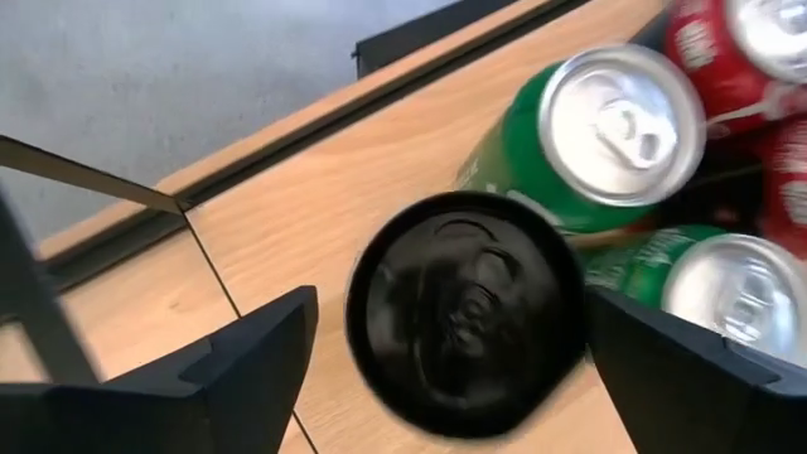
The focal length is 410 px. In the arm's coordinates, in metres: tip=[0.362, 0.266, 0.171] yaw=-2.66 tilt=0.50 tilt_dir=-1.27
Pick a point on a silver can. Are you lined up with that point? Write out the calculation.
Silver can: at (735, 288)
Spot straight below the gripper: (445, 302)
Gap right in the image ≈ 0.098 m
Gap up in the image ≈ 0.004 m
Image right, in the arm's axes = (cos(yaw), sin(yaw)) = (cos(-2.66), sin(-2.66)) = (-0.886, -0.463)
Image up, in the arm's axes = (-sin(yaw), cos(yaw)) = (0.463, -0.886)
Move = gap right × image right + gap up × image up = 0.098 × (-0.886, -0.463) + 0.004 × (0.463, -0.886) = (-0.085, -0.049) m
New position = tip + move = (0.362, 0.266) + (-0.085, -0.049) = (0.277, 0.217) m
Length of the move = √((-0.085)² + (-0.049)²) = 0.098 m
Lined up (within 0.02 m)? 0.098 ≥ 0.02, so no
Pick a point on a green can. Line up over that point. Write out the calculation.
Green can: at (628, 269)
Spot straight below the gripper: (445, 302)
Gap right in the image ≈ 0.072 m
Gap up in the image ≈ 0.011 m
Image right, in the arm's axes = (cos(yaw), sin(yaw)) = (cos(-2.66), sin(-2.66)) = (-0.886, -0.463)
Image up, in the arm's axes = (-sin(yaw), cos(yaw)) = (0.463, -0.886)
Move = gap right × image right + gap up × image up = 0.072 × (-0.886, -0.463) + 0.011 × (0.463, -0.886) = (-0.059, -0.043) m
New position = tip + move = (0.362, 0.266) + (-0.059, -0.043) = (0.303, 0.223) m
Length of the move = √((-0.059)² + (-0.043)²) = 0.073 m
Lined up to begin with (within 0.02 m)? 0.073 ≥ 0.02, so no
